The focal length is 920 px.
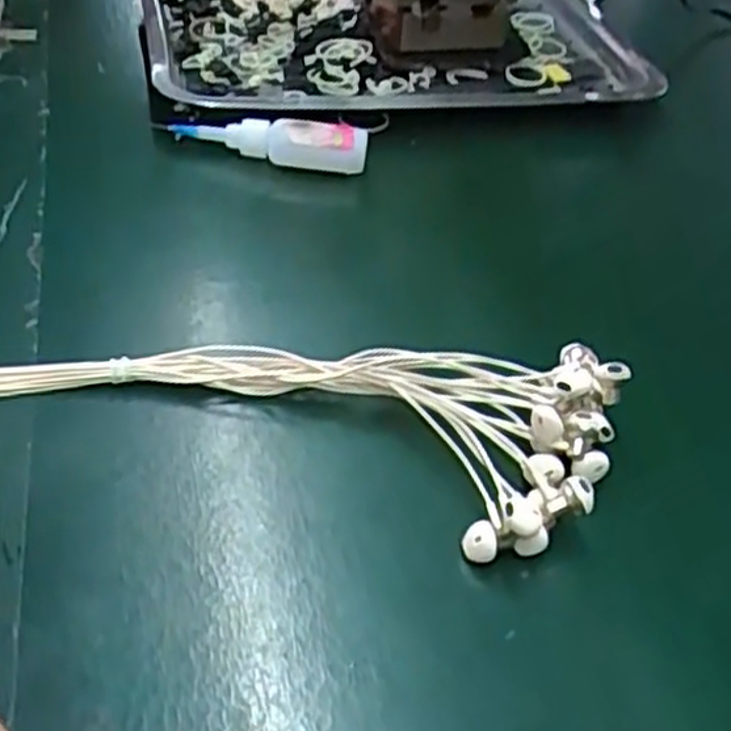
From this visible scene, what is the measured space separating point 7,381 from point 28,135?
0.22m

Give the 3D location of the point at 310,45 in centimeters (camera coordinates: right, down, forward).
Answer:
(-4.0, -23.1, 66.1)

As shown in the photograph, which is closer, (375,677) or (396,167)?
(375,677)

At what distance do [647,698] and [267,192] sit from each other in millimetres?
371

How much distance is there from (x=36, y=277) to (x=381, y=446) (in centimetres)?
19.3

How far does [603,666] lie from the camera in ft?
1.09

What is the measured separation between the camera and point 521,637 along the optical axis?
337mm

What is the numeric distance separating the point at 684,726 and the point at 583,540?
0.252 feet

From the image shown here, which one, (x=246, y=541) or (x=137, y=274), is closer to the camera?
(x=246, y=541)

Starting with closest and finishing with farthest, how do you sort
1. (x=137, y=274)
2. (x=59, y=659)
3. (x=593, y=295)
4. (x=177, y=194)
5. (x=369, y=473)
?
(x=59, y=659), (x=369, y=473), (x=593, y=295), (x=177, y=194), (x=137, y=274)

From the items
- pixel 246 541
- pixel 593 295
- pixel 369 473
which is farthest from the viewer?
pixel 593 295

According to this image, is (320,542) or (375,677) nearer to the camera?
(375,677)

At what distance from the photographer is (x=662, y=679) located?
12.93 inches

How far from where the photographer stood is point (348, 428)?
0.41 metres

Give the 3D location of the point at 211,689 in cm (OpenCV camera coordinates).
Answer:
(-5.2, 10.9, 30.7)

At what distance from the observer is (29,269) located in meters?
0.46

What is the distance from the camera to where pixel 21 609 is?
32.2cm

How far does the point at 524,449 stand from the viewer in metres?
0.38

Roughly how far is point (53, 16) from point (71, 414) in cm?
39.7

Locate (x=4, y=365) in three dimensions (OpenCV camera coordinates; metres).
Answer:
(-0.158, 0.000, 0.398)

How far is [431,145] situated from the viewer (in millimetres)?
611

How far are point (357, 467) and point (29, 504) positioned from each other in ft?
0.44

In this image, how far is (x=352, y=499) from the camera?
0.38m
